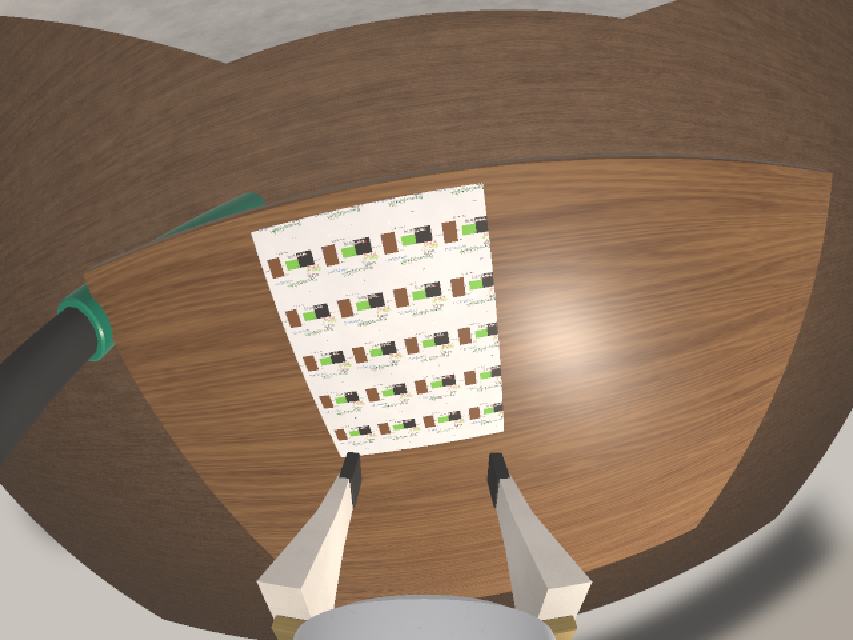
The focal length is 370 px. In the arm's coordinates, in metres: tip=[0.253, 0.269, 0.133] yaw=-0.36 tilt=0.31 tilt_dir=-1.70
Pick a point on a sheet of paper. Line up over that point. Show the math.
Sheet of paper: pixel (392, 318)
Going straight down, the gripper lands at: (410, 298)
Error right in the image ≈ -0.017 m
Error up in the image ≈ -0.020 m
Image right, in the arm's axes = (cos(yaw), sin(yaw)) = (cos(-0.36), sin(-0.36)) = (0.936, -0.352)
Image up, in the arm's axes = (-sin(yaw), cos(yaw)) = (0.352, 0.936)
Move = error right × image right + error up × image up = -0.017 × (0.936, -0.352) + (-0.020) × (0.352, 0.936) = (-0.023, -0.013) m
Target = tip + move = (0.253, 0.269) + (-0.023, -0.013) = (0.230, 0.256) m
Distance to move = √((-0.023)² + (-0.013)²) = 0.026 m
Lined up before moving (within 0.02 m)? 0.026 ≥ 0.02, so no
